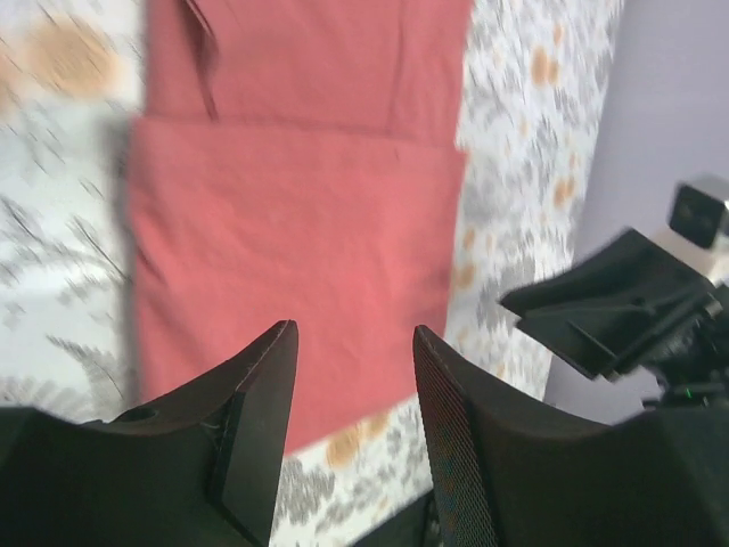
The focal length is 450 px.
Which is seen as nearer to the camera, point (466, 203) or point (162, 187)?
point (162, 187)

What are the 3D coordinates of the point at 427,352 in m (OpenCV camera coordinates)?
(0.018, 0.019, 0.114)

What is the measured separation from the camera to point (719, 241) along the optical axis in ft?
0.998

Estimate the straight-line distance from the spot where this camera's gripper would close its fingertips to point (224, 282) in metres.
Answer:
0.111

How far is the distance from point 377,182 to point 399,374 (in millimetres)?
161

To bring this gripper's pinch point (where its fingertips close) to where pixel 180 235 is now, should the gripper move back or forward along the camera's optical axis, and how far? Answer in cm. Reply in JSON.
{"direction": "forward", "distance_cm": 6.4}

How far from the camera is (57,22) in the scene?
0.562 ft

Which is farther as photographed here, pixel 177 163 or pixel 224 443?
pixel 177 163

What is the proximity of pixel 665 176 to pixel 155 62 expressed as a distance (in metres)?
0.692

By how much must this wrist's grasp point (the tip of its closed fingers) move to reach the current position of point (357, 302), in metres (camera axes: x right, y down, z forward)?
(0.002, -0.001, 0.163)

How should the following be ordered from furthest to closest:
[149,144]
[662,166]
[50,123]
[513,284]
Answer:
[662,166] > [513,284] > [149,144] > [50,123]

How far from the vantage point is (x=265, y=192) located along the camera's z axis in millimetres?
237

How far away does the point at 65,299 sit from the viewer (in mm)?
193

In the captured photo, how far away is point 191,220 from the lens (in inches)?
8.51

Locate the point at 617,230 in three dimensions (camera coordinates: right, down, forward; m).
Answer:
(0.401, -0.072, 0.677)

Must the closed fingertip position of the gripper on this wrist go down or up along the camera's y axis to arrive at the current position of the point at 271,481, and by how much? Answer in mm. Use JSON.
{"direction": "down", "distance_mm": 32}

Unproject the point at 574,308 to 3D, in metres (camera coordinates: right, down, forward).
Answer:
(0.146, 0.020, 0.296)

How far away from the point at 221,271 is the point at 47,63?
0.370 feet

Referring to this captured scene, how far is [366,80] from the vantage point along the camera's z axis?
291 mm

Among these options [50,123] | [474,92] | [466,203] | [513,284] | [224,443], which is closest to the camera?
[224,443]

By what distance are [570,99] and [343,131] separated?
422 millimetres

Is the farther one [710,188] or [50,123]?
[710,188]

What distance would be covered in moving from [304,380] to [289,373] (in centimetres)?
16.5

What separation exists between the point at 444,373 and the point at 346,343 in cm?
22.1

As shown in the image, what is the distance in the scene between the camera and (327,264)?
282mm

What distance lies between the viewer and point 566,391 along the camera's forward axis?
0.752 m

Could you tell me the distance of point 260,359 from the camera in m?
0.106
